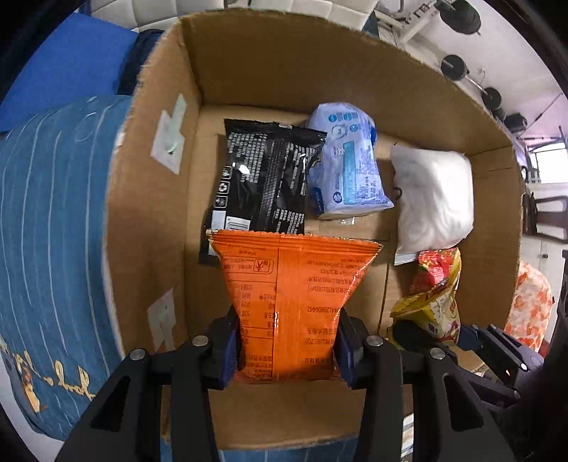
Operator: Can you tell how far the spot at (322, 283) is from the camera? I need it in cm.
Robot: 8.9 centimeters
Operator: Of the pale blue packet and the spot at (460, 294), is the latter farther from the camera? Write 1 for yes and 0 for no.
Robot: 1
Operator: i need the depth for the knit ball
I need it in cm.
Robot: I can't answer that: there isn't a knit ball in the photo.
Operator: Where in the image do you see the open cardboard box, and how far from the camera (in cm)?
Robot: (284, 67), 11.7 centimeters
Operator: Is the spot at (180, 331) further away from the camera than the spot at (118, 237)? Write 1 for yes and 0 for no.
Robot: 1
Operator: Find a black packet and give the pixel.
Robot: (262, 181)
Operator: What's the camera's distance to the white pouch? I need it in cm.
Robot: 16.0 centimeters
